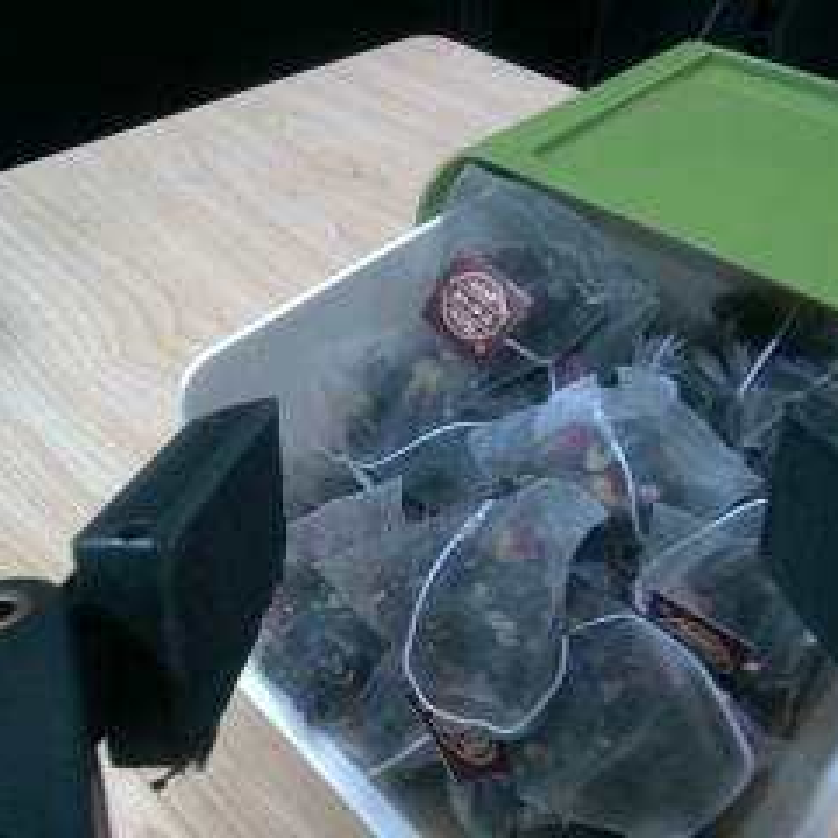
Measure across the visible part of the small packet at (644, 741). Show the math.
Actual size ≈ 3.5 cm
Endpoints: (556, 696), (739, 790)
Apparent size = √((739 - 556)² + (790 - 696)²) = 206 px
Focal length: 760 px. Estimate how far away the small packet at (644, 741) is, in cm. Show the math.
Distance = focal length · actual size / apparent size = 760 · 3.5 / 206 = 12.9 cm
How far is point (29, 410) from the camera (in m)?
0.30
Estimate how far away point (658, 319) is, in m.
0.19
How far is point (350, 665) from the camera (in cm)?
16.2
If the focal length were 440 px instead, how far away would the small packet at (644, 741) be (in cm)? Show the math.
Distance = focal length · actual size / apparent size = 440 · 3.5 / 206 = 7.5 cm
